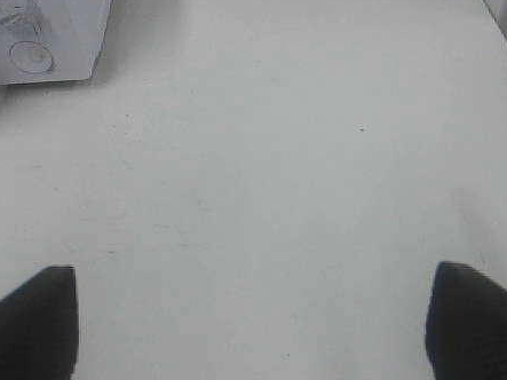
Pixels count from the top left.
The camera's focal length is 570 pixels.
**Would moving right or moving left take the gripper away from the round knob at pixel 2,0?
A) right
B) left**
A

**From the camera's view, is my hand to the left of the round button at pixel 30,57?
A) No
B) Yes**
A

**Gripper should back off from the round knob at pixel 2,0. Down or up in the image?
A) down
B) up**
A

